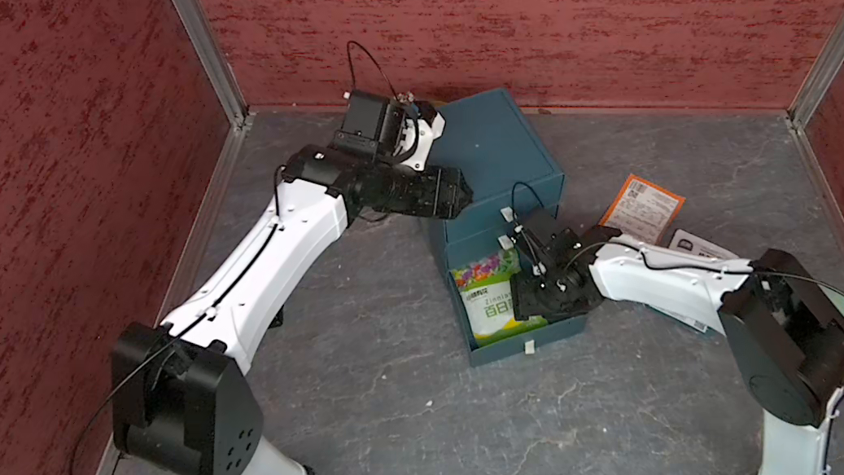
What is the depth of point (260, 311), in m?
0.477
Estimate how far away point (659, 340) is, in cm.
92.4
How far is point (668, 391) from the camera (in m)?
0.875
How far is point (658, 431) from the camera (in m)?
0.840
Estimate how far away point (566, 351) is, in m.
0.911
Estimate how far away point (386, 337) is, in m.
0.924
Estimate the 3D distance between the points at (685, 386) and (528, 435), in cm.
24.7
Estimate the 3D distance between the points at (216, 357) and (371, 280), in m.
0.555
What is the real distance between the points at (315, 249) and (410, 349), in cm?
42.3
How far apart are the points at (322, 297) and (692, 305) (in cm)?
62.5
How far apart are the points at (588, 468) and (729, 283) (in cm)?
41.8
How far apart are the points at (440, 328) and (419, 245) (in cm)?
16.2
